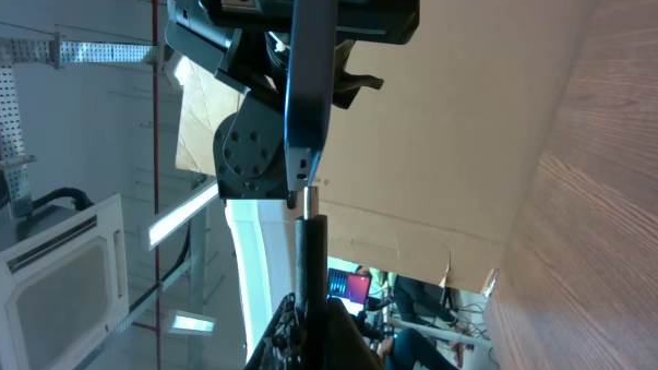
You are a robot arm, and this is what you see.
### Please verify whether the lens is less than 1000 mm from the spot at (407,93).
yes

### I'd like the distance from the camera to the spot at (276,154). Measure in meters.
0.247 m

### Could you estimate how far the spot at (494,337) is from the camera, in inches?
30.5 in

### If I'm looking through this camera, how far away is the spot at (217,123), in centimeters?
82.2 cm

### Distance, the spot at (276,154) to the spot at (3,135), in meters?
2.189 m

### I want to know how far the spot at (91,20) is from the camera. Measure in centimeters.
258.8 cm

